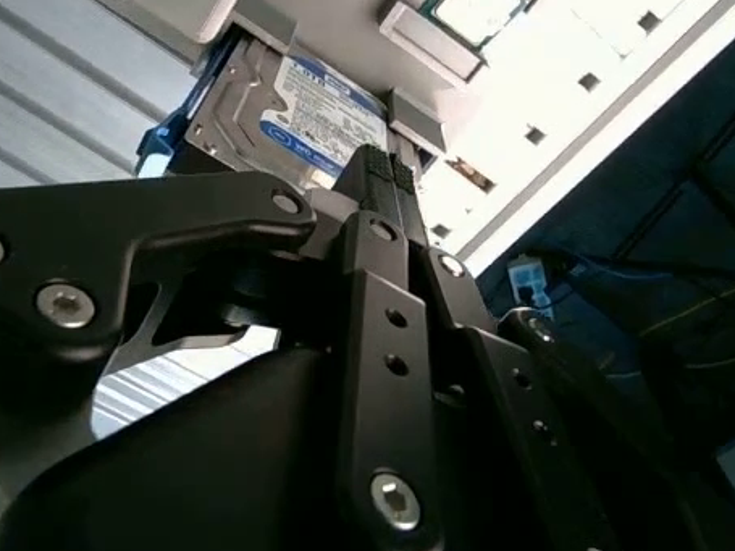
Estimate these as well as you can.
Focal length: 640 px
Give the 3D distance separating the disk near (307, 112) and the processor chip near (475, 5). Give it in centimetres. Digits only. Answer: 10.7
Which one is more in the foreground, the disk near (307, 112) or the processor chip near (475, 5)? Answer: disk
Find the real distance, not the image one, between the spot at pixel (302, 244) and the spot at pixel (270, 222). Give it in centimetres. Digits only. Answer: 1.0
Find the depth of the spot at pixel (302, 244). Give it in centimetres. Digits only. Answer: 11.4
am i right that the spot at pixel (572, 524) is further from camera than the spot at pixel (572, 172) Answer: No.
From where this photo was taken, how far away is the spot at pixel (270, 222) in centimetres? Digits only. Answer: 10.6
